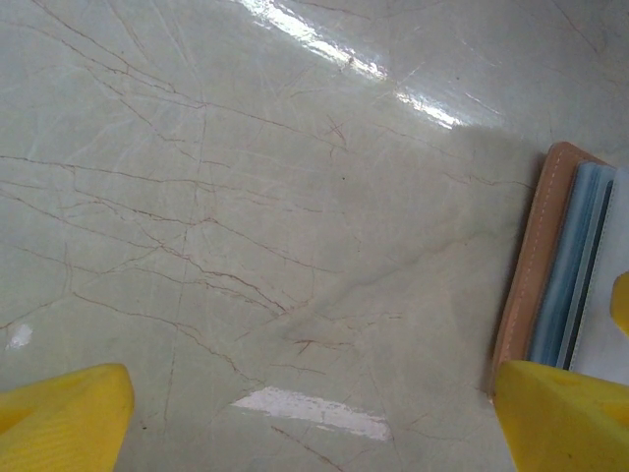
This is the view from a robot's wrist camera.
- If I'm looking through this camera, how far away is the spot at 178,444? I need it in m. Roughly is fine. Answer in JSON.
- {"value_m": 0.11}
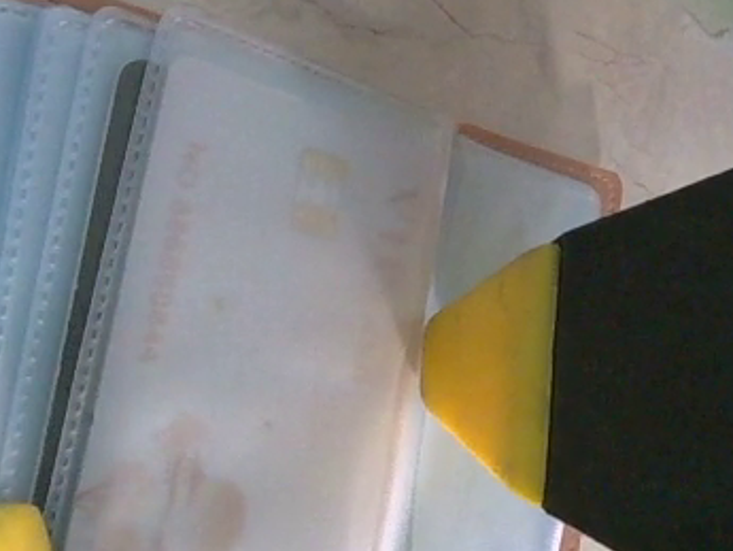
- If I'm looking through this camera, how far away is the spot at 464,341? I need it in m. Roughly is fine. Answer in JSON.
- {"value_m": 0.12}
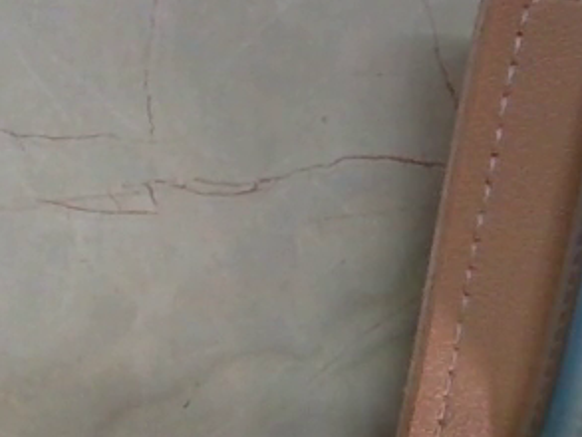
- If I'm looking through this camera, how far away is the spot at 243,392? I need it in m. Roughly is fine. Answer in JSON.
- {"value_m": 0.09}
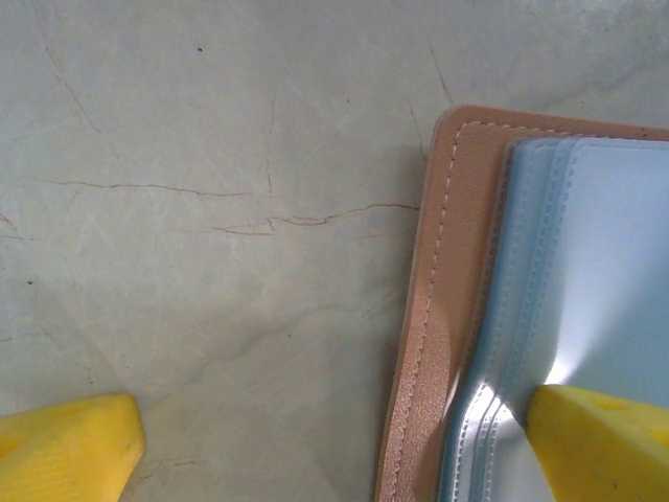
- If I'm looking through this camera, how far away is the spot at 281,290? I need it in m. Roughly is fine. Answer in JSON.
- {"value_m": 0.09}
